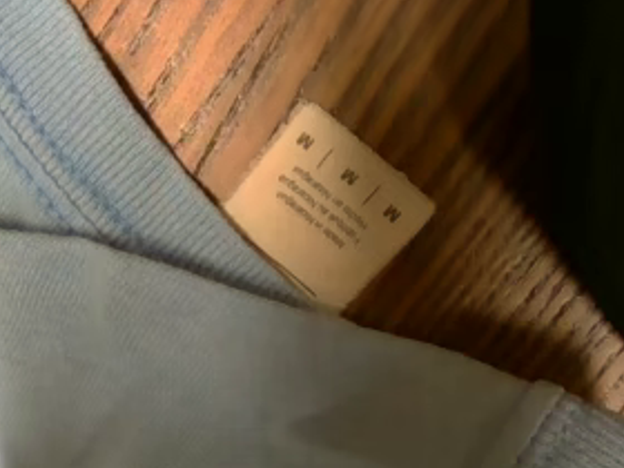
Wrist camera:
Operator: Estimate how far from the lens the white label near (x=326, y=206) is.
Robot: approx. 0.114 metres
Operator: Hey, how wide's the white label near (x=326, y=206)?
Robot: approx. 0.026 metres
